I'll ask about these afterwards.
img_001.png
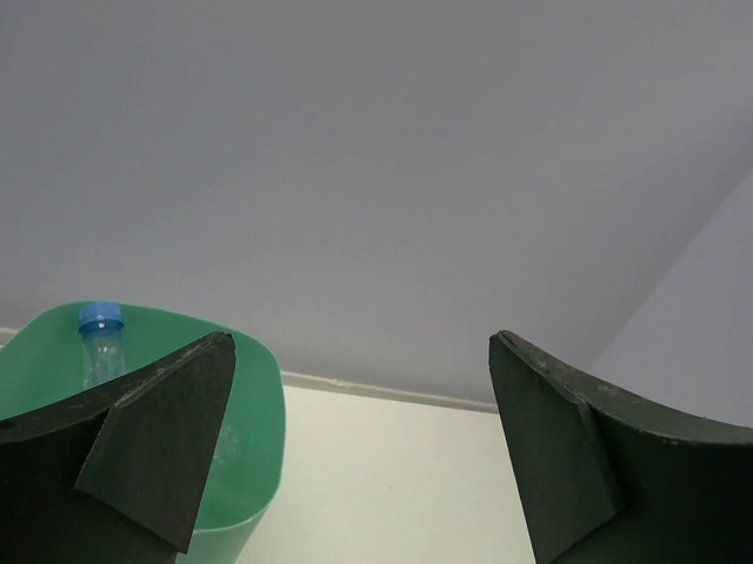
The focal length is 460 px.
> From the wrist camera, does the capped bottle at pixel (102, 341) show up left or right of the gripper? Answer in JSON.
{"result": "left"}
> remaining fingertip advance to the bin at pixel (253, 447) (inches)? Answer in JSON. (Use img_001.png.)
{"result_in": 2.8}
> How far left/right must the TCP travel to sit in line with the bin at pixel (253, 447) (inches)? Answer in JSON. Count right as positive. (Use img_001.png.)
{"right_in": -4.3}
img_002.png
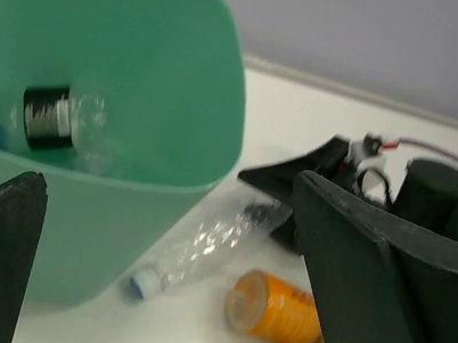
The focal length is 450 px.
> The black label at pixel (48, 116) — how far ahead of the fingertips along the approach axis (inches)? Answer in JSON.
{"result_in": 7.3}
